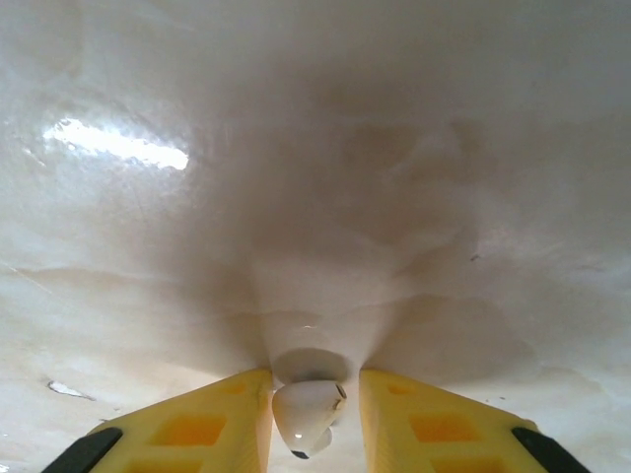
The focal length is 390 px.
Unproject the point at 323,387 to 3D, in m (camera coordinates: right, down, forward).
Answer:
(0.002, 0.033, 0.088)

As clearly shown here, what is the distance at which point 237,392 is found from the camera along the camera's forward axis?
0.08 metres

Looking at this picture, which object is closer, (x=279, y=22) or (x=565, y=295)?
(x=279, y=22)

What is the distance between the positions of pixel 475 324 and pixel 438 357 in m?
0.01

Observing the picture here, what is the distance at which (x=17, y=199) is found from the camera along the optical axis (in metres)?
0.06

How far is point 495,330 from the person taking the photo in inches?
3.01

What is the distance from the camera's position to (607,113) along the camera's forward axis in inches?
1.90

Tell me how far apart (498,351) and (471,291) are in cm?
2.1

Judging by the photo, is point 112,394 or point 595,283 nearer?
point 595,283

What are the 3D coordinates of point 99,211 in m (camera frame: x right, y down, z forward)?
(-0.035, -0.005, 0.062)

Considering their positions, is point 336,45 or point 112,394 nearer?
point 336,45

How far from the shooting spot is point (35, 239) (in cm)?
6.6

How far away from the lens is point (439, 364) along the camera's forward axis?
0.278ft

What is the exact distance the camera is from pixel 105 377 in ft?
0.31

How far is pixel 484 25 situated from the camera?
0.04 meters

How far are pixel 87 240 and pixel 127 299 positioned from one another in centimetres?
1.5

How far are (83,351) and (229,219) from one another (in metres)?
0.06
